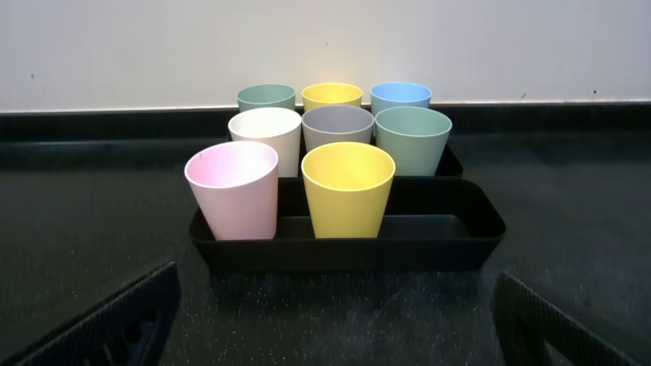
> Quick one: depth of the pale green cup at (x=414, y=127)?
I'd say 35.7 cm.
> Quick one: depth of the yellow cup at (x=349, y=168)?
I'd say 29.5 cm.
> Quick one: depth of the pink cup at (x=231, y=169)?
I'd say 28.7 cm.
> Quick one: depth of the black tray at (x=441, y=230)?
I'd say 32.2 cm.
> the yellow cup at (x=349, y=168) broader than 4 cm
Reply YES or NO.
YES
> Hey, how wide's the pink cup at (x=231, y=169)?
I'd put it at 6.6 cm.
> Can I get the width of the pale green cup at (x=414, y=127)?
Roughly 6.6 cm.
